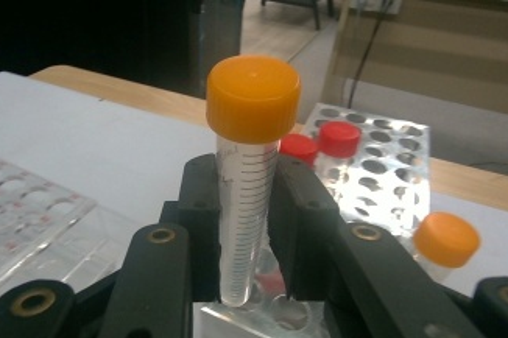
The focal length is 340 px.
Q1. Along the image's horizontal, which way should someone push the red cap near (x=340, y=134) to move it toward the orange-capped tube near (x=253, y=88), right or left?
Options: left | right
A1. left

Q2. If the orange-capped tube and the red cap near (x=340, y=134) traded places, would the orange-capped tube then be on the right or left of the red cap near (x=340, y=134) in the photo?
Options: left | right
A2. right

Q3. First claim: the orange-capped tube is nearer the camera than the red cap near (x=340, y=134). Second claim: the red cap near (x=340, y=134) is nearer the camera than the orange-capped tube. Which is true, the second claim or the first claim?
Options: the second claim | the first claim
A3. the first claim

Q4. Suppose a sound pulse were emitted from the camera. Which would it hit sooner, the red cap near (x=340, y=134) or the orange-capped tube?
Options: the orange-capped tube | the red cap
A4. the orange-capped tube

